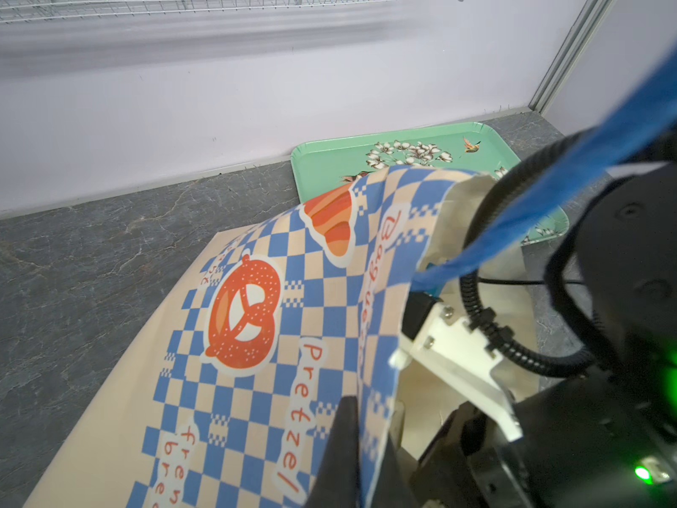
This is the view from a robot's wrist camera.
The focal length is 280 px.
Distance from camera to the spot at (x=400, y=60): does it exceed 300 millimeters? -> yes
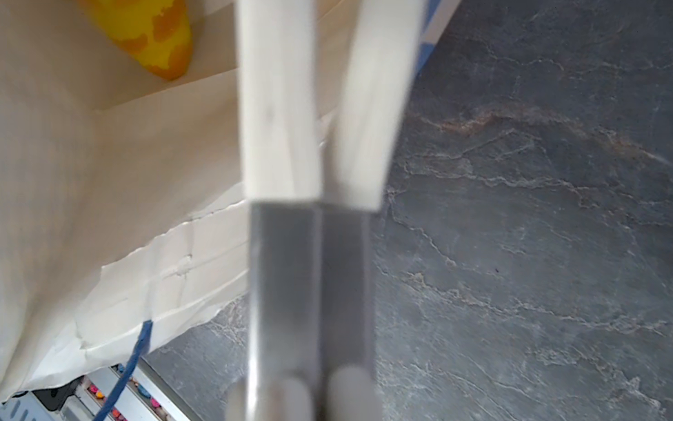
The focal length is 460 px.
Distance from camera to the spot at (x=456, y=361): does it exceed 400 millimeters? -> no
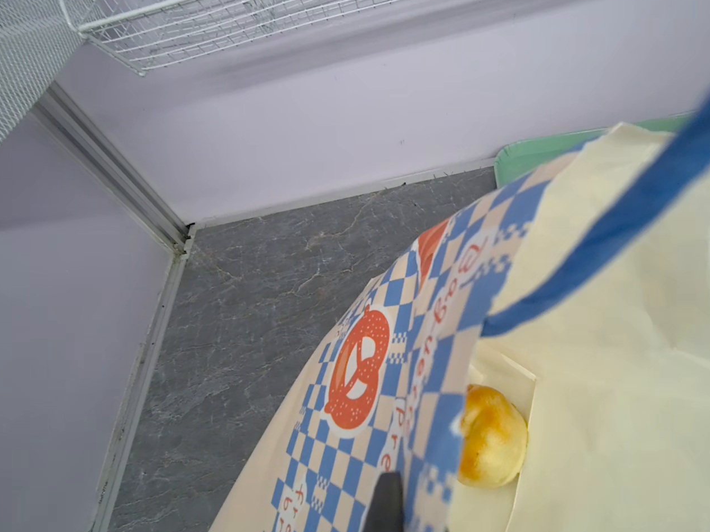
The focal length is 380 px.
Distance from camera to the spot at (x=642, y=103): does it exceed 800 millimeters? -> no
